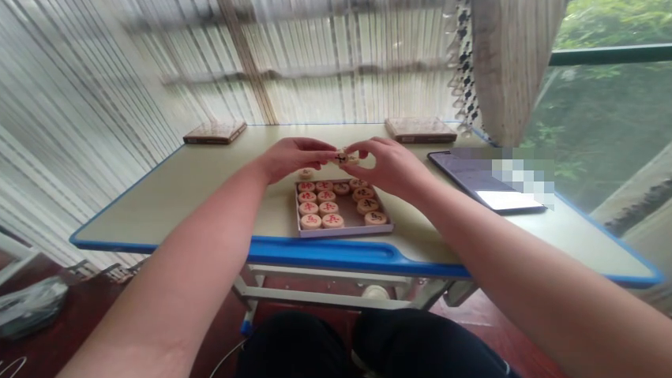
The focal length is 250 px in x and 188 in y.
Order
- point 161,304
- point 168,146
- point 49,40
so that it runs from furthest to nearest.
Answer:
point 168,146, point 49,40, point 161,304

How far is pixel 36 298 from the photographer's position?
919mm

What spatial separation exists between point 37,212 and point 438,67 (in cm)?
125.5

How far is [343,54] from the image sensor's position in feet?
1.428

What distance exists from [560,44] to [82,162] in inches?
242.34

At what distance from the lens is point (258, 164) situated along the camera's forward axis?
318 mm

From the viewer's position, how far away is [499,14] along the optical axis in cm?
32.8

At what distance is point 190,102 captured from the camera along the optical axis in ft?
1.757

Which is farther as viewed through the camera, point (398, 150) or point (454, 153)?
point (454, 153)

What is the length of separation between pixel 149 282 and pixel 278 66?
0.499 metres

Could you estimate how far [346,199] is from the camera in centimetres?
40.2

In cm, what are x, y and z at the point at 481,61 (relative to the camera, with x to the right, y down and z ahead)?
(22.5, -26.3, 38.6)

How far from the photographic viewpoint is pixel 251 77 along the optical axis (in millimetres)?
476

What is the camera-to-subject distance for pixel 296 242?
31.5 centimetres

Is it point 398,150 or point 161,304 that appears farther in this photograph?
point 398,150

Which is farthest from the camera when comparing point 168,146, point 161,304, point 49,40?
point 168,146

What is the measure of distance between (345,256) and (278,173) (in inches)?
6.18

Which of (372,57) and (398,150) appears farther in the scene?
(372,57)

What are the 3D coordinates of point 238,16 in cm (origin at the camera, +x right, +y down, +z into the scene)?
(-17.6, -41.8, 36.4)

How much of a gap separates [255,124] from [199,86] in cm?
18.3

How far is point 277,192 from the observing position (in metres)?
0.395

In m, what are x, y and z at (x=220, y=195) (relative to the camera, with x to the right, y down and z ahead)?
(-0.136, 0.011, 0.278)

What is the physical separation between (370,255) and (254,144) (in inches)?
18.64
